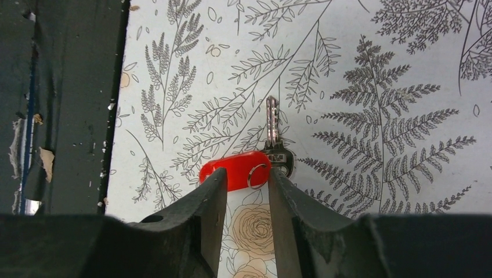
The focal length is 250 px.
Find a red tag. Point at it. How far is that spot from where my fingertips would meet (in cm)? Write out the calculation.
Where the fingertips would meet: pixel (247, 172), depth ≈ 14.9 cm
Red tag: pixel (248, 165), depth ≈ 15.6 cm
Ahead = object depth − fingertip depth = 15.6 − 14.9 = 0.7 cm
Right of the fingertips ≈ 0.1 cm
Down from the fingertips ≈ -0.4 cm
Straight-line distance = √(ahead² + right² + down²) = √(0.7² + 0.1² + (-0.4)²) = 0.8 cm
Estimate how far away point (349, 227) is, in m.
0.037
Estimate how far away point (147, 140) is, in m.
0.172
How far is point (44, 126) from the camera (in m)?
0.180
